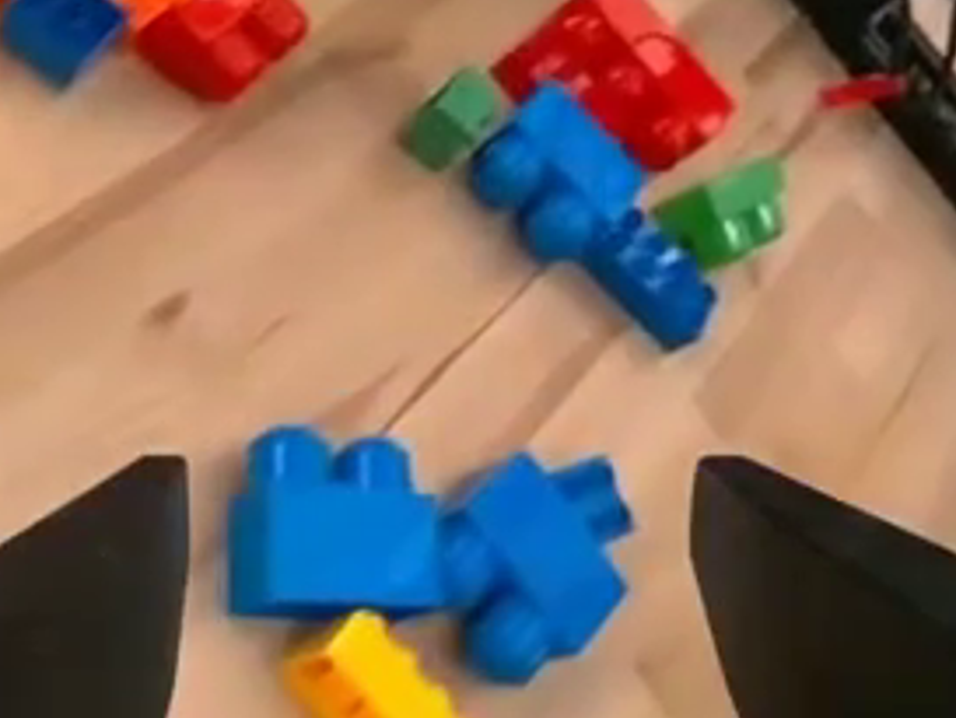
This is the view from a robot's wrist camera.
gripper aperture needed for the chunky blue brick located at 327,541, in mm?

I'd say 68 millimetres.

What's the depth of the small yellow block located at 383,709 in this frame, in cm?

Roughly 34.3 centimetres from the viewpoint.

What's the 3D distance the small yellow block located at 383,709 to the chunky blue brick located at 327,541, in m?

0.053 metres

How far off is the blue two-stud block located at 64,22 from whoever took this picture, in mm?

Depth: 393 millimetres.

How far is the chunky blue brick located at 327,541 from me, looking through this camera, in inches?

Looks like 14.0 inches.

